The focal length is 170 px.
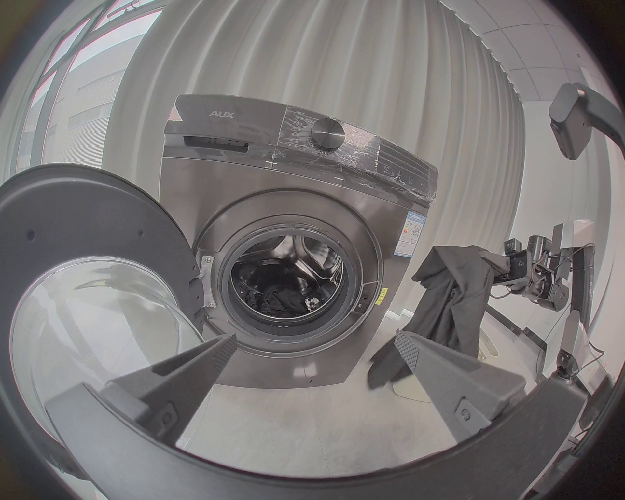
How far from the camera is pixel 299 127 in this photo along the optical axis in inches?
9.73

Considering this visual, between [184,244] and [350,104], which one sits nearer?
[184,244]

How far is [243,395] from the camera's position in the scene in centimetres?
46.0

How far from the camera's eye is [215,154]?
0.781 feet

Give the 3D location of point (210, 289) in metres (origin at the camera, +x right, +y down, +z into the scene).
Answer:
(-0.223, 0.087, 0.334)

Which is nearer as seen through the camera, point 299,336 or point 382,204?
point 382,204

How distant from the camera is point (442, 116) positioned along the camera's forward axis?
25.38 inches

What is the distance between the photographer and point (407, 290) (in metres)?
1.06

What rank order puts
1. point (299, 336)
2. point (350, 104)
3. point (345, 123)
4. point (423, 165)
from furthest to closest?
point (350, 104) → point (299, 336) → point (423, 165) → point (345, 123)

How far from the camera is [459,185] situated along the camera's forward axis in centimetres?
83.6

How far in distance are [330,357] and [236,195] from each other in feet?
1.73

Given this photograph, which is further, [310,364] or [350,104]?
[350,104]

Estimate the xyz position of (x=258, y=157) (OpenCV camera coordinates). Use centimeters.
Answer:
(-8.8, -15.5, 25.3)

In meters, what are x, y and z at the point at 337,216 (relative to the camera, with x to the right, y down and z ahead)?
(0.051, -0.065, 0.329)

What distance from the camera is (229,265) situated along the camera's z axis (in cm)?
32.3

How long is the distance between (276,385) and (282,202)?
619mm

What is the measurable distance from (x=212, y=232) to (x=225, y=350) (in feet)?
0.88

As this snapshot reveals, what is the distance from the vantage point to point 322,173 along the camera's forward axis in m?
0.28

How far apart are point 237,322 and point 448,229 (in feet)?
4.23

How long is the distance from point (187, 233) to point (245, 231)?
115mm

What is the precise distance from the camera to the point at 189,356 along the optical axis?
0.06 meters

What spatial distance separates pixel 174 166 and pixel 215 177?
8.2cm

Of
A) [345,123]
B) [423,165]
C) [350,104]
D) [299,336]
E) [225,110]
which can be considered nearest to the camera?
[225,110]
